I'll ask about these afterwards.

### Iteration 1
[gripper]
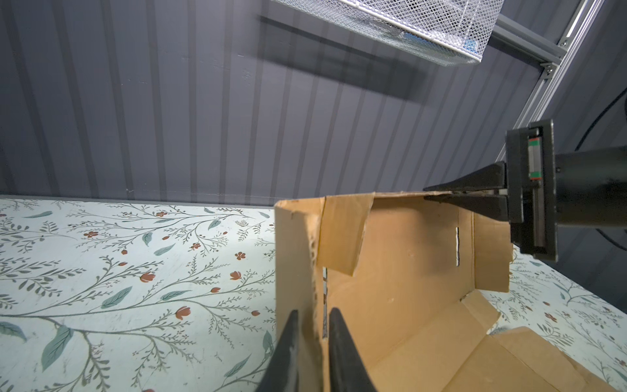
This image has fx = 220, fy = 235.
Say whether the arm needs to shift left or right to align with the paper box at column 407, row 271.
Right.

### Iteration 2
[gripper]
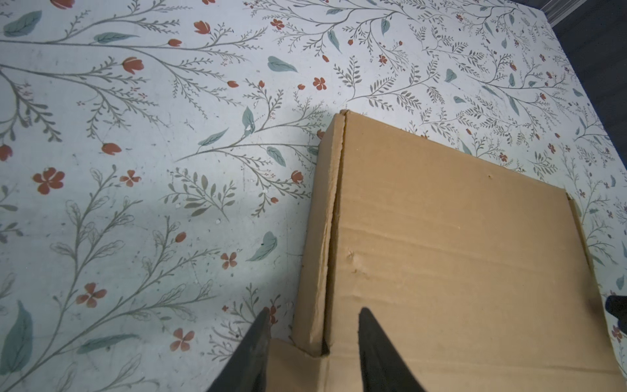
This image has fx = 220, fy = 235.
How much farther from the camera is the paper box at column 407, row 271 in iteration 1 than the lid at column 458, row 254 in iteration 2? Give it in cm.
5.9 centimetres.

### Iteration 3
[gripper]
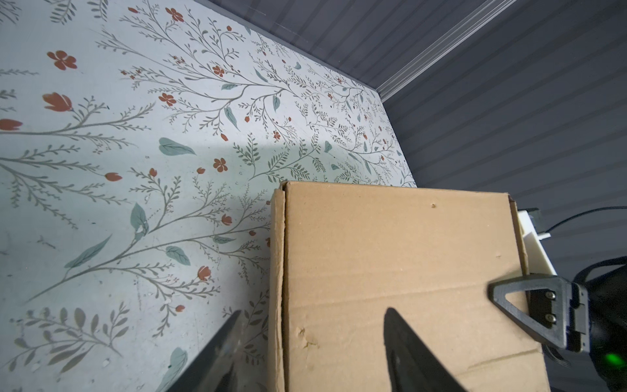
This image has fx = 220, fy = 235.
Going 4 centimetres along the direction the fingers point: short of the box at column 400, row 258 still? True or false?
True.
